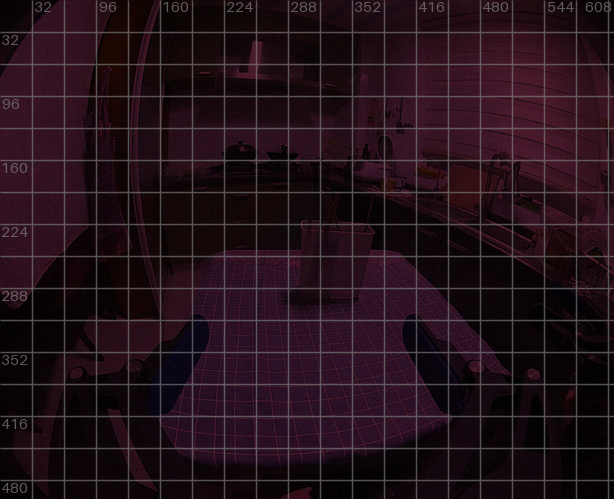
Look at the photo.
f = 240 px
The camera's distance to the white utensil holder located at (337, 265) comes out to 0.5 meters.
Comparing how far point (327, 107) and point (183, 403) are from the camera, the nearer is point (183, 403).
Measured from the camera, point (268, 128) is 2.1 meters away.
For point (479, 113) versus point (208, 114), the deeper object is point (208, 114).
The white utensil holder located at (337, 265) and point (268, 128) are 2.1 meters apart.
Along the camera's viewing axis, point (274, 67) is 1.6 meters out.
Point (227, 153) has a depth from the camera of 1.8 meters.
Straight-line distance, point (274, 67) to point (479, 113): 1.7 meters.
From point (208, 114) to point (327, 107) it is 1.3 meters.
